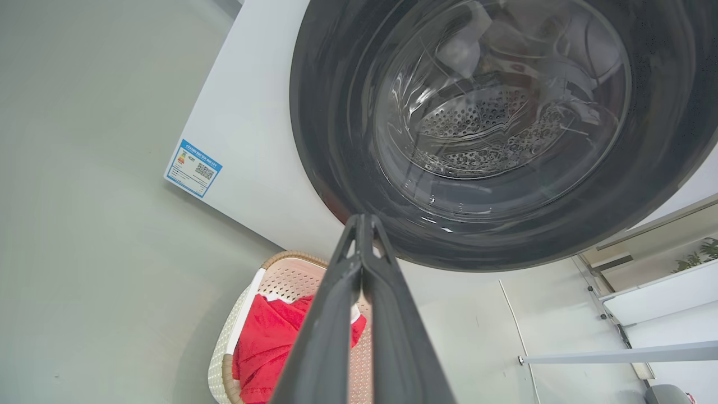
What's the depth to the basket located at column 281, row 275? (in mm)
The camera depth at the basket located at column 281, row 275 is 492 mm.
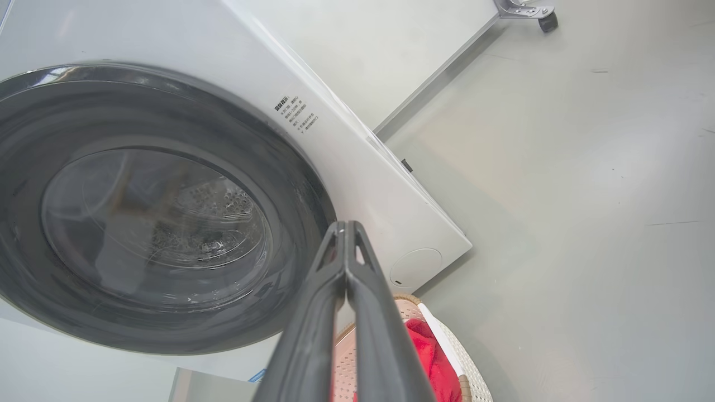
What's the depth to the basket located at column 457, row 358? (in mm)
The camera depth at the basket located at column 457, row 358 is 369 mm.
